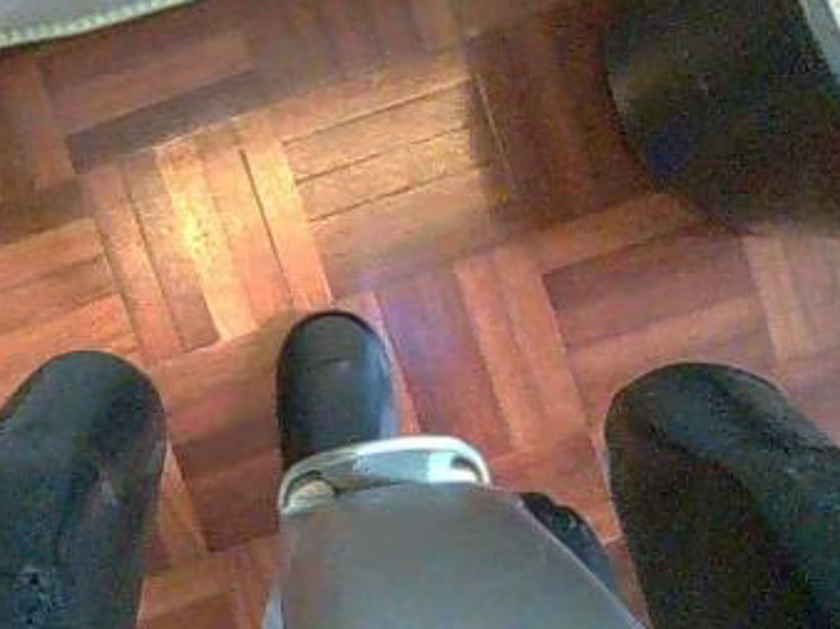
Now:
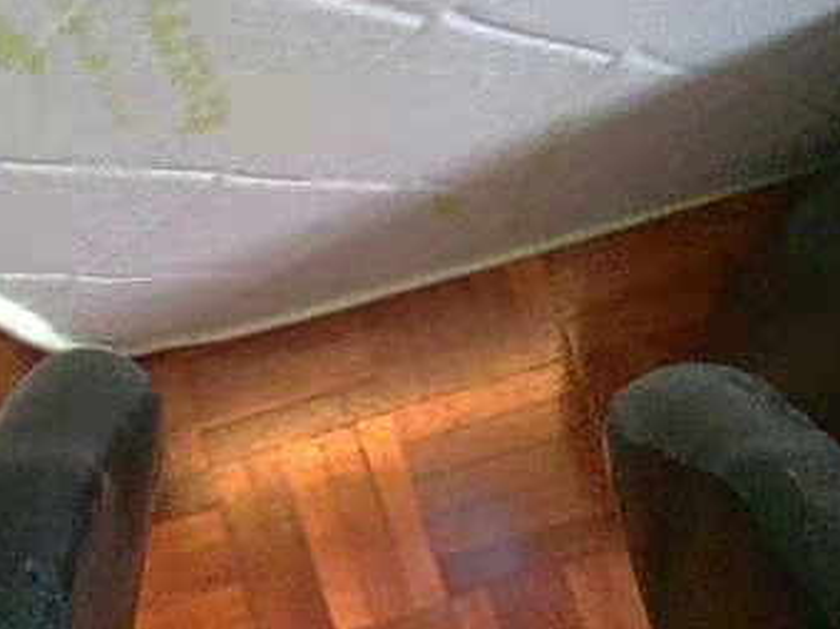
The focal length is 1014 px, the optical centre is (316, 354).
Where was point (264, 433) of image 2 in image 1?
[136, 135]
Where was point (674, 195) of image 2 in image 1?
out of view
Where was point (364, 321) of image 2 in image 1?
[237, 7]
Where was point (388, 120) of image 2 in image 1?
out of view
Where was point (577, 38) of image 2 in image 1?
out of view
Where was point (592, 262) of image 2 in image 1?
out of view
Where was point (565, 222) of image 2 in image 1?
out of view
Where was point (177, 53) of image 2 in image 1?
out of view
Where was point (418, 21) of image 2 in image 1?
out of view
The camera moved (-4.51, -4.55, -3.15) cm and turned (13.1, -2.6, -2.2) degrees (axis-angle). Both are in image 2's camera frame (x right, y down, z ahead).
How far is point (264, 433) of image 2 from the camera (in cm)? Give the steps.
In image 1: (136, 135)
Lens distortion: small
Corrected for the turn = (136, 135) rotated by (-13.1, 2.6, 2.2) degrees = (191, 365)
Parallax in x = 191 - 264 = -73 px
Pixels from centre = 191 - 316 = -125 px
Depth = (focal length * move right - pixels from centre * move ahead) / parallax = (1014 * (-4.51) - (-125) * (-3.15)) / (-73) = (-4573.14 - 393.75) / (-73) = -4966.89 / (-73) = 68.0 cm
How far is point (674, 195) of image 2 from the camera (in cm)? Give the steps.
In image 1: out of view, so can't triangulate
Depth: about 63.2 cm
